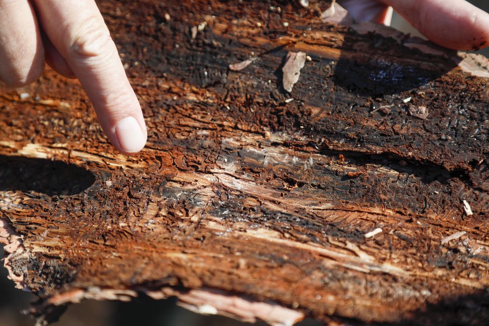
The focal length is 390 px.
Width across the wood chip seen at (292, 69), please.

That'd be about 0.7 cm.

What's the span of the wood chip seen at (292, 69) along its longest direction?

1.6 cm.

